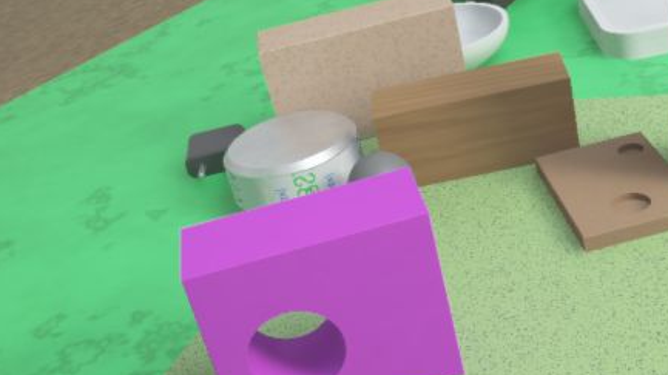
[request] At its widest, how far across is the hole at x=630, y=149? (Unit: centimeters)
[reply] approx. 1.5 centimetres
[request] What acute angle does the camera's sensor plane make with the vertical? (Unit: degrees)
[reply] approx. 26 degrees
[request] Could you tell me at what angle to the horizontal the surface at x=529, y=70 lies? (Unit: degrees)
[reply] approx. 0 degrees
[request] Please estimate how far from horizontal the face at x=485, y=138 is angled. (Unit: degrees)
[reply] approx. 90 degrees
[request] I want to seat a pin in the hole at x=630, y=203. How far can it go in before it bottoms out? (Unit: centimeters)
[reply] approx. 0.4 centimetres
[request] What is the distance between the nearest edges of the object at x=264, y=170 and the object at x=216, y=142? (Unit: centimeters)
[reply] approx. 1.5 centimetres
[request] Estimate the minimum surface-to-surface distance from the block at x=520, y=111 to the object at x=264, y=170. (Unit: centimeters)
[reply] approx. 1.4 centimetres
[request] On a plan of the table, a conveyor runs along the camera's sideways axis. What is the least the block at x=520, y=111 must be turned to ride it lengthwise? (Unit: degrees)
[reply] approx. 2 degrees
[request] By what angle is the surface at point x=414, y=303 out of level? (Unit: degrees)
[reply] approx. 90 degrees
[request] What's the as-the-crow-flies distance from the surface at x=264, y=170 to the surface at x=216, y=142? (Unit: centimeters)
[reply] approx. 11.2 centimetres
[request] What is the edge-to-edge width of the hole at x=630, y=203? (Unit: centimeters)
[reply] approx. 2.2 centimetres
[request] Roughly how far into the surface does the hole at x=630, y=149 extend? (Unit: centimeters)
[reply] approx. 0.4 centimetres
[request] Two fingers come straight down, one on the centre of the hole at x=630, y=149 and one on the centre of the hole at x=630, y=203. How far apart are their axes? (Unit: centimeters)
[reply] approx. 6.2 centimetres
